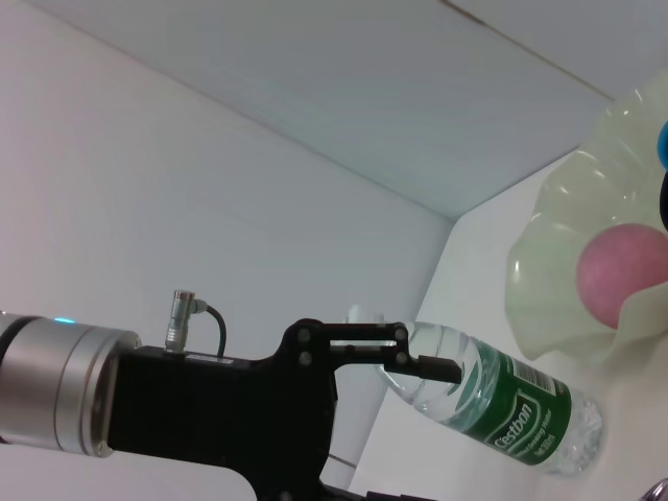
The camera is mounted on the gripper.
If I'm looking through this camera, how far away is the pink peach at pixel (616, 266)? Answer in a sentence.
It's 38.0cm away.
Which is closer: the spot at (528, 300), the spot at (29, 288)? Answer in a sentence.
The closer one is the spot at (528, 300).
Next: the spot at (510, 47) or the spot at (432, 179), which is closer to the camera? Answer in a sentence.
The spot at (510, 47) is the nearer one.
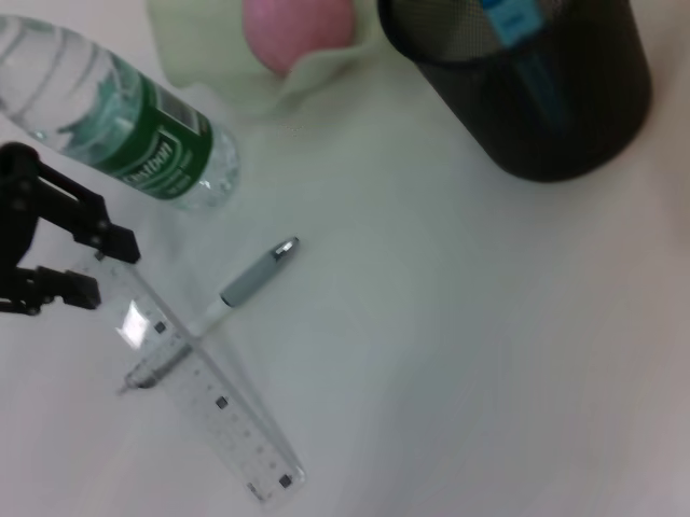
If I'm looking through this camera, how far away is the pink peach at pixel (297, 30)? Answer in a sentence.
It's 34.9cm away.
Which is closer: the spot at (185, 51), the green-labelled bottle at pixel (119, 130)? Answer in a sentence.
The closer one is the green-labelled bottle at pixel (119, 130).
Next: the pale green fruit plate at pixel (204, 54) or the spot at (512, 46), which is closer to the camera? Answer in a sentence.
The spot at (512, 46) is the nearer one.
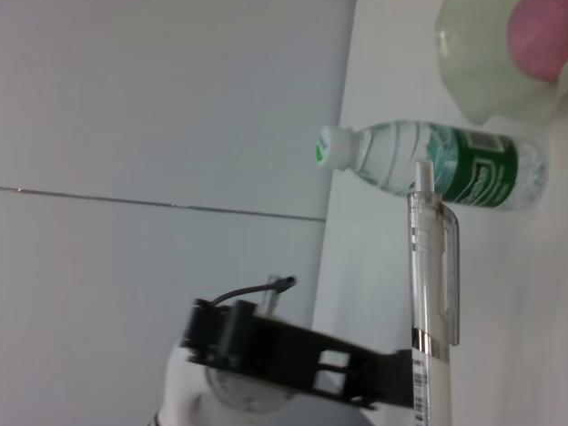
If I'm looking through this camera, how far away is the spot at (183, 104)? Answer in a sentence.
It's 82.3cm away.
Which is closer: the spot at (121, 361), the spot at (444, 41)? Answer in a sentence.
The closer one is the spot at (444, 41).
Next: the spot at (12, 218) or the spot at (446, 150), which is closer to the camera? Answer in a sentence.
The spot at (446, 150) is the nearer one.
